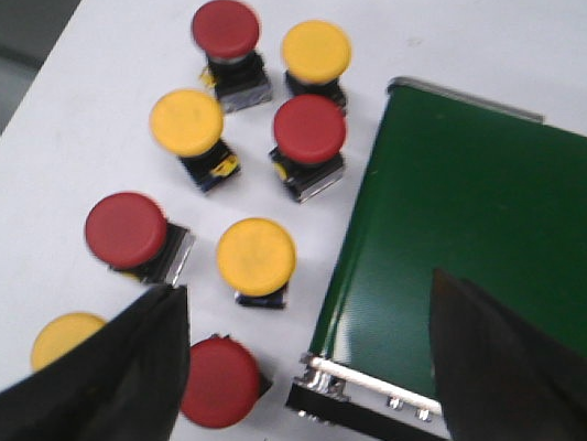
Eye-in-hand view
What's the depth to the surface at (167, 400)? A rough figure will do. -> Roughly 0.11 metres from the viewpoint.
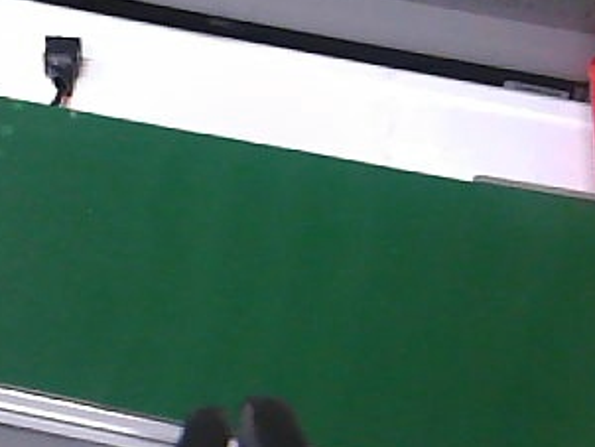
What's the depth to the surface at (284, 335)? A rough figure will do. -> Roughly 0.36 metres from the viewpoint.
